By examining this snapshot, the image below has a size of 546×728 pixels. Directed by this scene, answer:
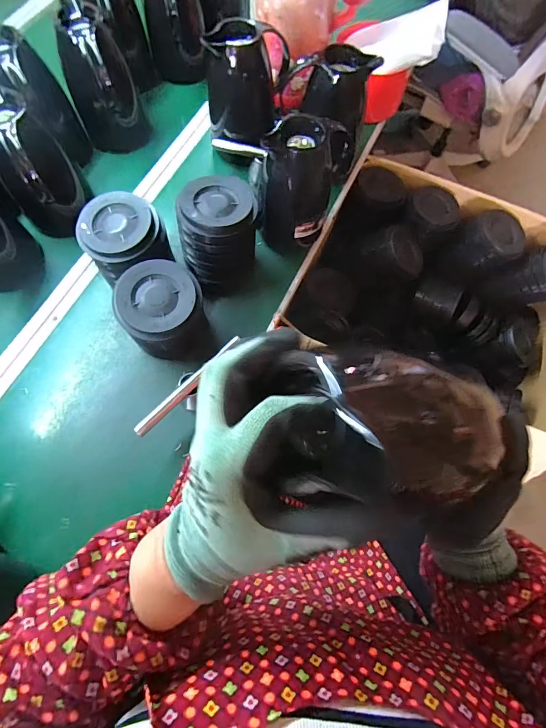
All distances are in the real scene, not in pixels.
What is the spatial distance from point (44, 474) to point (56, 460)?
25 mm

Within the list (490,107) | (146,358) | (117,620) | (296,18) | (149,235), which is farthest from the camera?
(490,107)

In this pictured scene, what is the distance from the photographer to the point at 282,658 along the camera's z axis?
0.764 ft

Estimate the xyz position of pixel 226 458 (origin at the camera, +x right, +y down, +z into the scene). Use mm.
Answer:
(-24, 50, 188)

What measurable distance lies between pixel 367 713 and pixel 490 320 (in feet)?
2.688

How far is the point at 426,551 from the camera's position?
1.178 feet

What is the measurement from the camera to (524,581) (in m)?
0.283

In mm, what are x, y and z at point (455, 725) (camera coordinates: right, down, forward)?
(107, 212, 208)

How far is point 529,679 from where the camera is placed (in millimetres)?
285

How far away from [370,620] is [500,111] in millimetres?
1438

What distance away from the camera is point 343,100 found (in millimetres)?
619

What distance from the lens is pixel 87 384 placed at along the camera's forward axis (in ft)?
1.909

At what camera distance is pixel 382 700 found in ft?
0.710

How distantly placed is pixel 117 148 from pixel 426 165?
1480 millimetres

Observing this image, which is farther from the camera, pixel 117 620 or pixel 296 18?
pixel 296 18

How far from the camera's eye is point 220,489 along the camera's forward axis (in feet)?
0.611

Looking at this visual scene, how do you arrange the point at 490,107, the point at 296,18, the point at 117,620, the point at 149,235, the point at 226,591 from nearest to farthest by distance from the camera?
the point at 117,620 < the point at 226,591 < the point at 149,235 < the point at 296,18 < the point at 490,107

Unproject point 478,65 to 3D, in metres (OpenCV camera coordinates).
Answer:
(0.613, -0.888, 1.059)

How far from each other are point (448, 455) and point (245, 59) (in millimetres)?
692

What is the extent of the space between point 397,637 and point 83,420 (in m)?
0.505

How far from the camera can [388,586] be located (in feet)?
1.346

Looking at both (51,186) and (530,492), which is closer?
(51,186)

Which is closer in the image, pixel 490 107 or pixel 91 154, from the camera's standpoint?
pixel 91 154
